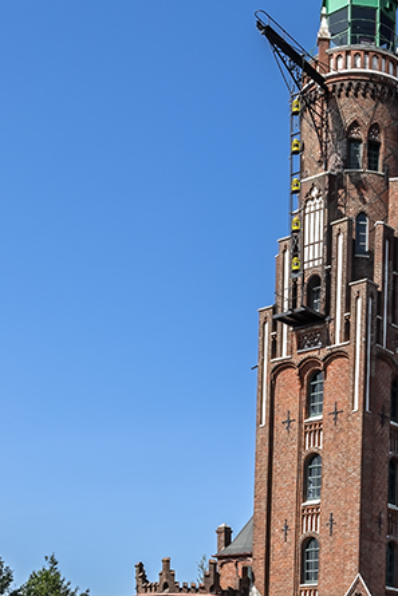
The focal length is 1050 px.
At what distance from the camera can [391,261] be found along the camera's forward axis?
46.5 meters

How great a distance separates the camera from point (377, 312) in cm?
4463

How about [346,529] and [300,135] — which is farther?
[300,135]

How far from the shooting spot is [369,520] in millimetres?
41701

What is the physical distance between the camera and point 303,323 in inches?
1807

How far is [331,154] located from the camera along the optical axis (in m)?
48.4

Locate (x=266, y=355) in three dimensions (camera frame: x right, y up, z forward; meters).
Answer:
(3.01, -2.58, 46.87)

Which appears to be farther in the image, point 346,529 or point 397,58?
point 397,58

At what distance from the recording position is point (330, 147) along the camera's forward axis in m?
48.5

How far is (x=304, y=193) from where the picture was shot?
4864 cm

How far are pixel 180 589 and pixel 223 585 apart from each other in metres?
4.61

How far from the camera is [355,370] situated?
43146 mm

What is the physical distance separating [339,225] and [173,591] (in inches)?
680

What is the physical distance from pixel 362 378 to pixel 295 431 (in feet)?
13.2

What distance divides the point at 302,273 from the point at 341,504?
420 inches

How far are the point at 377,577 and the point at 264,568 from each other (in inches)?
193

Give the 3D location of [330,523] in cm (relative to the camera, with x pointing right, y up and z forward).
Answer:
(536, -917, 4192)

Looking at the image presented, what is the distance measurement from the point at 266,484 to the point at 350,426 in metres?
4.86

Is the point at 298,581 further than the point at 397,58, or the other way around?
the point at 397,58

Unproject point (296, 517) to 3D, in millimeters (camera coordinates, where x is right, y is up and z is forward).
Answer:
(4109, -9231, 43292)

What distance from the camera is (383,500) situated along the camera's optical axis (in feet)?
141
